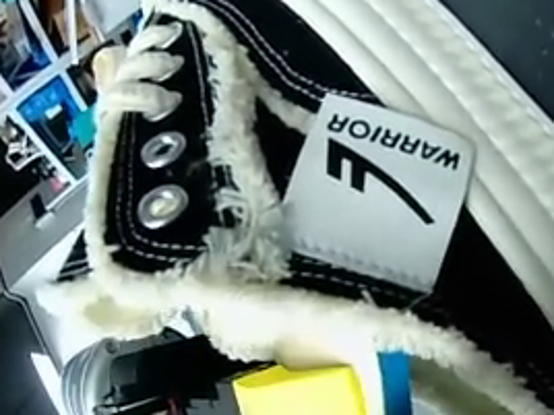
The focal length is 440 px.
Question: Point (404, 141) to the shoe seen at (521, 292), how far? A rough figure will do.
Answer: about 0.04 m

Question: Estimate the distance that separates point (122, 250) and point (435, 230). A rough figure will do.
Answer: about 0.07 m

Question: Would you say point (46, 93) or the shoe seen at (521, 292) is farther from the camera?
Answer: point (46, 93)

